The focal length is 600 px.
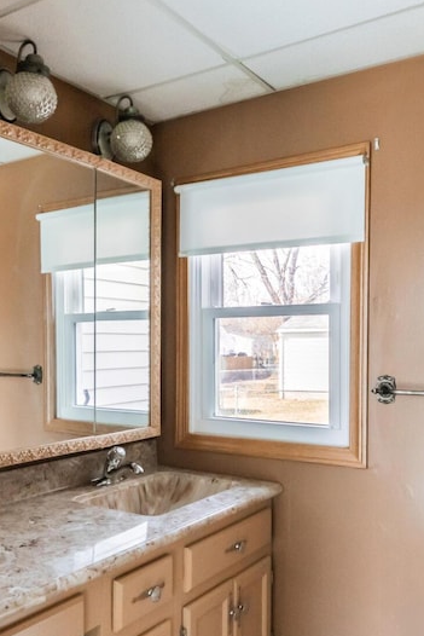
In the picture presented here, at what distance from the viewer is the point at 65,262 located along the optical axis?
212 cm

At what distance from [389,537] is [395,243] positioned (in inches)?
39.6

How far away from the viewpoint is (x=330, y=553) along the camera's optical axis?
215cm

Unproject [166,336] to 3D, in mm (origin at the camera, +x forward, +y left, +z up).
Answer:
(2571, 199, -87)

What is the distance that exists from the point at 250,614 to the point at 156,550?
72 cm

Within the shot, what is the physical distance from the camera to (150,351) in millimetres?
2494

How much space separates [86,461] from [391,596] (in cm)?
119

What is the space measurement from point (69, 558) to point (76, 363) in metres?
0.89

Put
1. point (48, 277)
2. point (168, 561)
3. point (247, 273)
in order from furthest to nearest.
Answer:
point (247, 273) → point (48, 277) → point (168, 561)

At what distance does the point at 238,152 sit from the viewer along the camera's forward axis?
8.06ft

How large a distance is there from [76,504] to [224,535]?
0.49 metres

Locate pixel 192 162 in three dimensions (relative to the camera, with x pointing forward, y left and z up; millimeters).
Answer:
(2567, 86, 620)

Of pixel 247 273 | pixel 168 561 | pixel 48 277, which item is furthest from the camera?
pixel 247 273

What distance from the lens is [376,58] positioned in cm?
216

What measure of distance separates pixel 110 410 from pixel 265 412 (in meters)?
0.61

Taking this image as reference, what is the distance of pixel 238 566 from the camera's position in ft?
6.51

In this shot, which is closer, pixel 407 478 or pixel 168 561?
pixel 168 561

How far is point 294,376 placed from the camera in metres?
2.32

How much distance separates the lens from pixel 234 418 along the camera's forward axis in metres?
2.42

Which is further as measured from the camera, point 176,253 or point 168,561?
point 176,253

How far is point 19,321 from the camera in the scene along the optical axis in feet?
6.26

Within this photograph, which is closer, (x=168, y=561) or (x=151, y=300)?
(x=168, y=561)

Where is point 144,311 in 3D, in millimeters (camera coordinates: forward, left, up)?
(2475, 281, 20)
